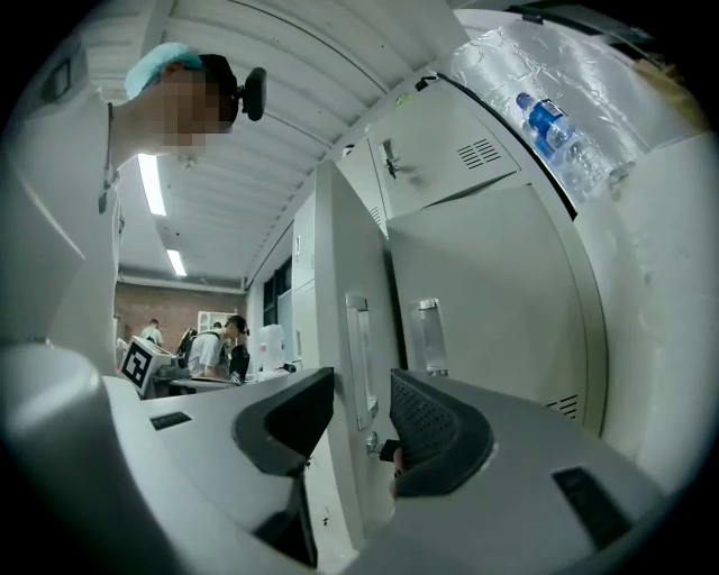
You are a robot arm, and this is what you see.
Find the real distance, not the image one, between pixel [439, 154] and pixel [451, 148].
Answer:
It's about 3 cm.
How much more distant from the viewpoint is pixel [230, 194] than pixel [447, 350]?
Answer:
About 148 cm.
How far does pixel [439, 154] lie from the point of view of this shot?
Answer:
I'd estimate 28 cm.
